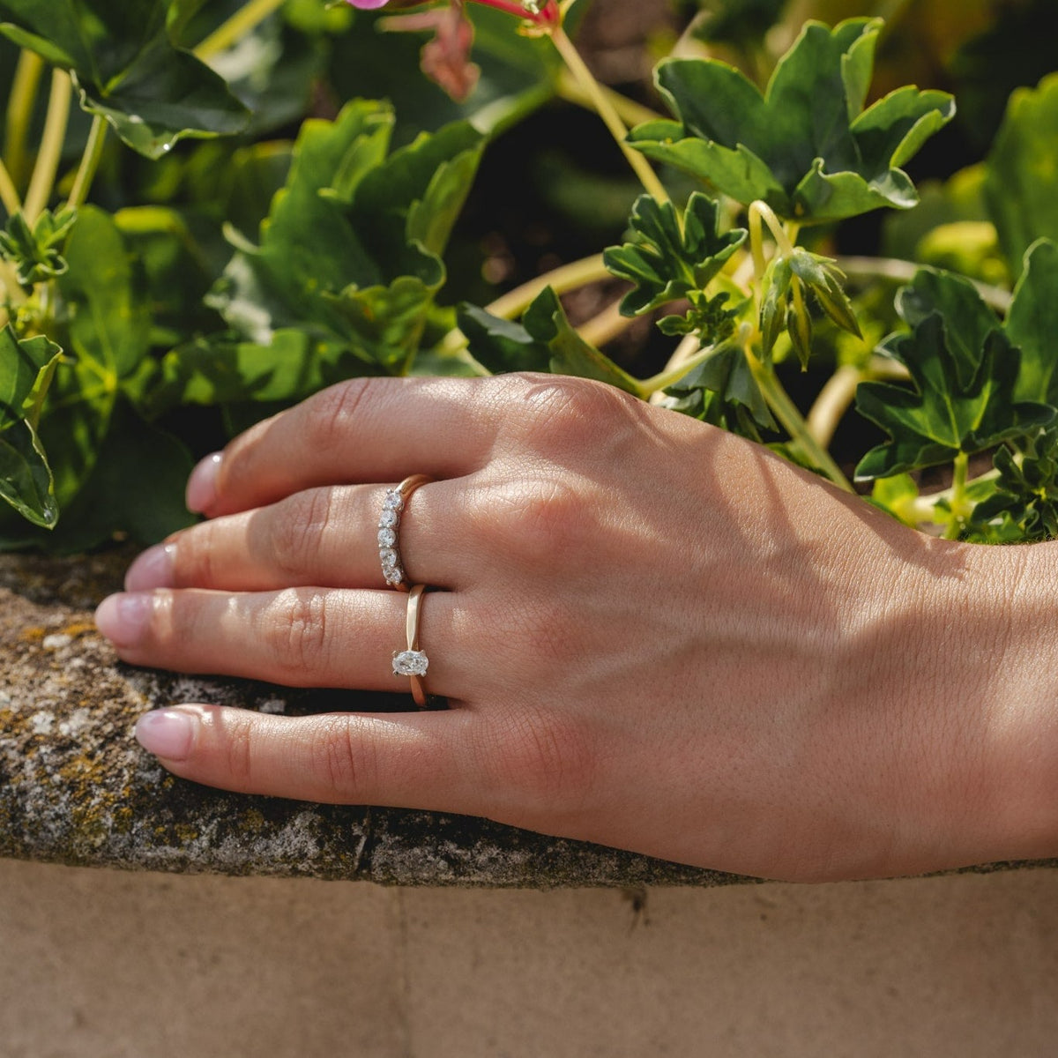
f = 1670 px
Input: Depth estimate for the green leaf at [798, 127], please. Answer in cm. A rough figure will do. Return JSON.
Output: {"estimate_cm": 31}
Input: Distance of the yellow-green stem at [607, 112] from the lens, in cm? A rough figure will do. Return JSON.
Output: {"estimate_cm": 32}
